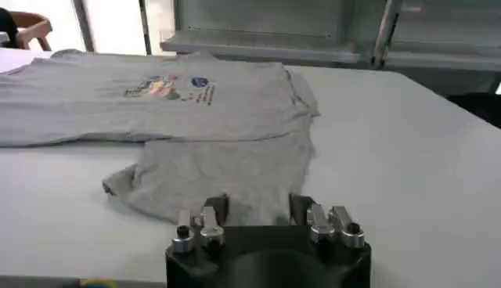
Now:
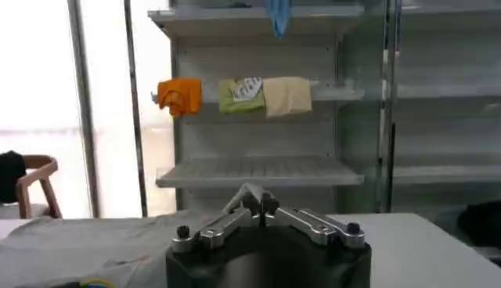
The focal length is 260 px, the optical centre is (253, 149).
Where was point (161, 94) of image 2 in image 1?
out of view
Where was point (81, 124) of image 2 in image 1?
out of view
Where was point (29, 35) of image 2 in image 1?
out of view
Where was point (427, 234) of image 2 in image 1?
[401, 84]
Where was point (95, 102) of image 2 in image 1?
out of view
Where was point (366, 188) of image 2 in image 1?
[360, 67]
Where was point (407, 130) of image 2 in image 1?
[415, 15]
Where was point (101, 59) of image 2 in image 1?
out of view
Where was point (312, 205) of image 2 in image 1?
hidden
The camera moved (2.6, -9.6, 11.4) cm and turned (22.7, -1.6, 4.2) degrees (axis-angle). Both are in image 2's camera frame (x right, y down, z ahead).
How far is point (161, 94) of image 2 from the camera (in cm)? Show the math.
Match in image 1: out of view, so can't triangulate
Depth: about 108.6 cm
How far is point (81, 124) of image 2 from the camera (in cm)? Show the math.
Match in image 1: out of view, so can't triangulate
Depth: about 174.5 cm
